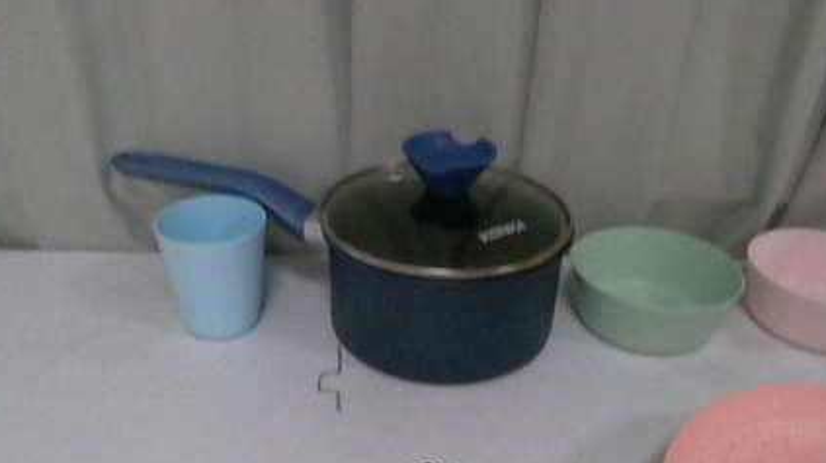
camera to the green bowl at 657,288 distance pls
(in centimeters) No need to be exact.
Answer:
Somewhere near 60 cm.
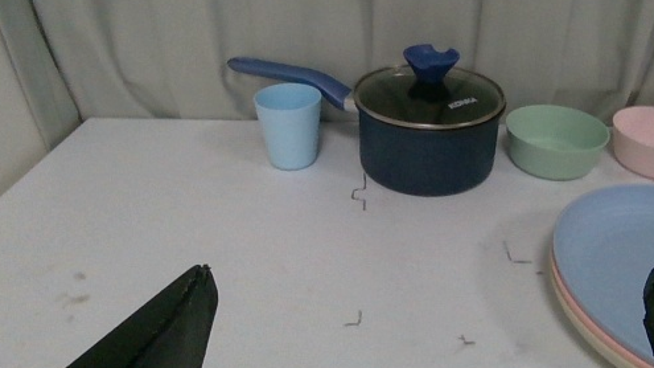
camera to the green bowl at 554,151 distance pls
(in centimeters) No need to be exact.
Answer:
Somewhere near 58 cm.
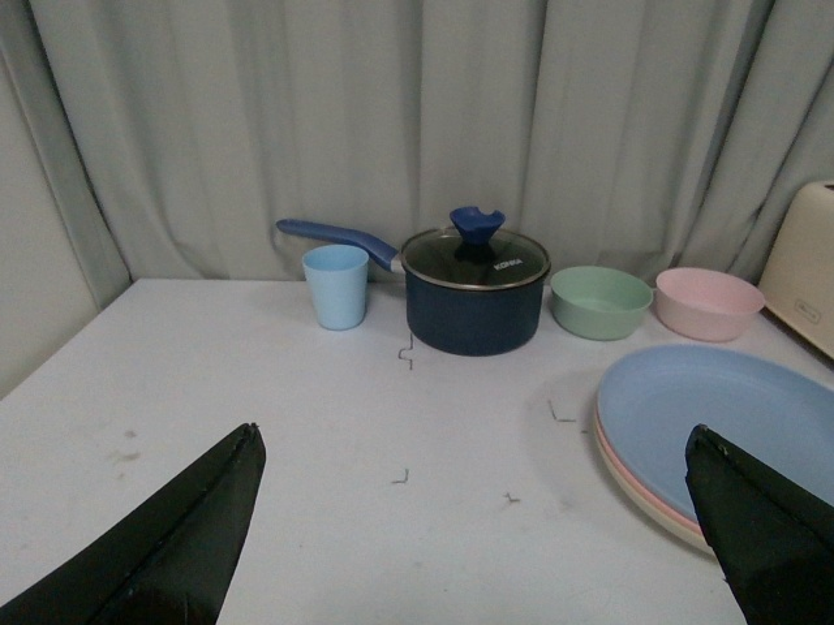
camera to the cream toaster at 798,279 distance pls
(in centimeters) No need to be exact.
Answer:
Somewhere near 60 cm.
